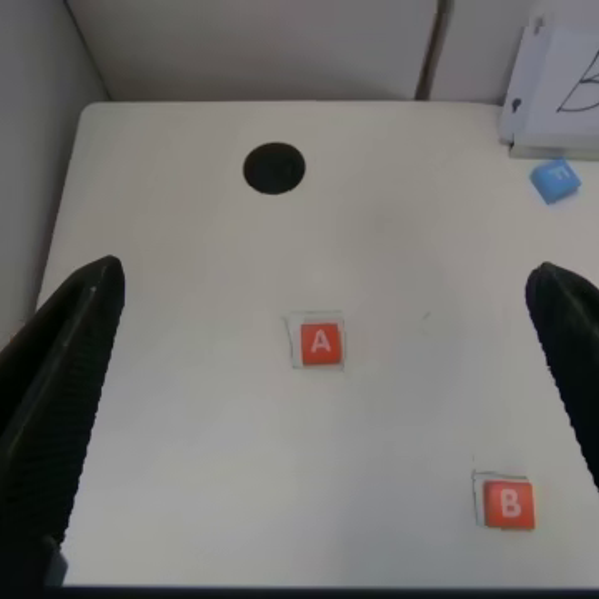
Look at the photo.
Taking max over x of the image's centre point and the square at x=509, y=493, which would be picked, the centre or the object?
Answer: the object
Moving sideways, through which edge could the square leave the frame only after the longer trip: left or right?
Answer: left
